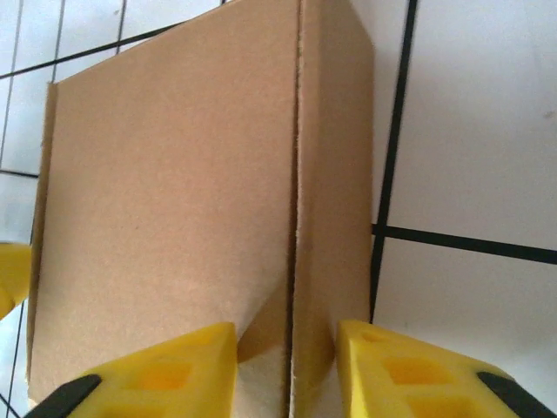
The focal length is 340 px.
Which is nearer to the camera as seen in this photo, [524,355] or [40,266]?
[524,355]

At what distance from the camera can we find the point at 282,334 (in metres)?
0.085

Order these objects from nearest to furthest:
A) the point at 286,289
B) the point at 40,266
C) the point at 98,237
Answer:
1. the point at 286,289
2. the point at 98,237
3. the point at 40,266

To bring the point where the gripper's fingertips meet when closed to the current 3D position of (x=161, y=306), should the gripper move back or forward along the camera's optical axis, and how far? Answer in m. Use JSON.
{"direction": "forward", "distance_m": 0.020}

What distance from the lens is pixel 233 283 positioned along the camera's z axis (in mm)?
96

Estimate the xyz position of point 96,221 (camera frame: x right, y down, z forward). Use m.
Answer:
(-0.076, 0.004, 0.142)

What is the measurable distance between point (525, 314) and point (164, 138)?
4.96 inches

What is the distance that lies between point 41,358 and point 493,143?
20.0cm

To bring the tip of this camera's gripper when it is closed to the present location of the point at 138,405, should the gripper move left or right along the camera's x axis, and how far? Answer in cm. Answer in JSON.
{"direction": "left", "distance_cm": 2.6}

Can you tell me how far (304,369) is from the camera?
0.083 metres

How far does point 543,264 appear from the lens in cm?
9.7

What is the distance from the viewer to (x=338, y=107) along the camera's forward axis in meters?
0.102

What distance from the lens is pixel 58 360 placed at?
14.9cm

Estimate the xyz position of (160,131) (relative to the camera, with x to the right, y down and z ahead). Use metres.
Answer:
(-0.042, -0.029, 0.121)

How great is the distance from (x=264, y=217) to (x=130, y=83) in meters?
0.088

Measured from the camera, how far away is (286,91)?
0.298 feet

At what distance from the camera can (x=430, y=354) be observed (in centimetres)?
7.0

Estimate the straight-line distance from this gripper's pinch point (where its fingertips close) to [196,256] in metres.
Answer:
0.037

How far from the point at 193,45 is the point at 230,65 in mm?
21

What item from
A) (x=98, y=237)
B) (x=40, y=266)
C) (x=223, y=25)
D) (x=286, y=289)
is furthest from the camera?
(x=40, y=266)

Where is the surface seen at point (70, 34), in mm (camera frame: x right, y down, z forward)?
(-171, -147, 281)

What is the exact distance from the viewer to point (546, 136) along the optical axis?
0.324 ft

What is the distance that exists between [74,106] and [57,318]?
9.8 centimetres

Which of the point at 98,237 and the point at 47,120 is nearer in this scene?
the point at 98,237

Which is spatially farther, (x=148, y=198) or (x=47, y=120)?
(x=47, y=120)

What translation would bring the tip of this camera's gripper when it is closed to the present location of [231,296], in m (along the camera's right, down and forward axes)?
(-0.015, -0.011, 0.003)

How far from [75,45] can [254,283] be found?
11.29 inches
